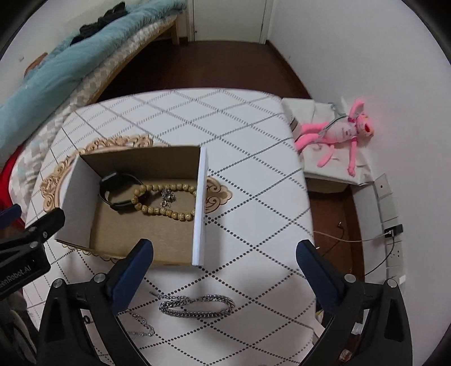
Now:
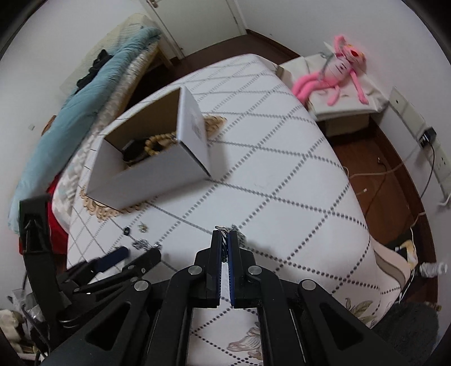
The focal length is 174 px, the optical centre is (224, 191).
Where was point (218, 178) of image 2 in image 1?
[209, 270]
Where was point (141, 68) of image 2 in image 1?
[148, 38]
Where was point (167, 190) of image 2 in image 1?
[152, 261]
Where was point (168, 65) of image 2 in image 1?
[175, 42]
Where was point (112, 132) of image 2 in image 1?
[95, 153]
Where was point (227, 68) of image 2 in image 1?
[247, 106]
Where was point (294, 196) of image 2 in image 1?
[271, 304]
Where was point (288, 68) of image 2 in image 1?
[295, 108]
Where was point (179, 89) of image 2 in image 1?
[196, 148]
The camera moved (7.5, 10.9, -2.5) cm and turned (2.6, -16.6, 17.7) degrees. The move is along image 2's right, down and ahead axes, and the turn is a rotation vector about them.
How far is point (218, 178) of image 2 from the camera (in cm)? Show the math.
Match in image 1: (209, 270)
Lens distortion: too large to triangulate
Depth by eye ≈ 20.7 cm
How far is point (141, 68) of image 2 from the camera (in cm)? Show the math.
Match in image 1: (148, 38)
Lens distortion: too large to triangulate
Depth by eye ≈ 92.2 cm
